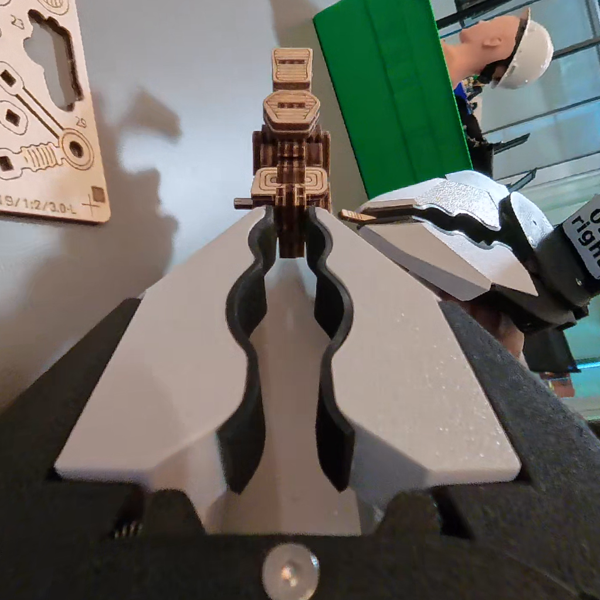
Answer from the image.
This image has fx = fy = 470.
Query: Please tell me whether the surface at 235,132 or the surface at 172,55 is farther from the camera.
Result: The surface at 235,132.
Query: Distance of the surface at 366,21 from the lens? Give it in inches. A rough figure will do.
Result: 16 inches.
Query: Let me know the depth of the surface at 412,486. Give it in inches. A rough figure will do.
Result: 3 inches.
Query: What depth would a depth sensor at the camera report for the surface at 163,418? Give it in inches. A rough figure will do.
Result: 3 inches.
Query: Say whether the surface at 28,297 sits closer to the lens than the surface at 273,206 does.
Result: Yes.
Query: Work out how far the surface at 28,297 is from the surface at 366,21. Give it in inches. A rough figure will do.
Result: 16 inches.
Query: Measure the straight-line distance from the surface at 163,418 to the surface at 172,55. Give it in inches. A rough figure will do.
Result: 6 inches.
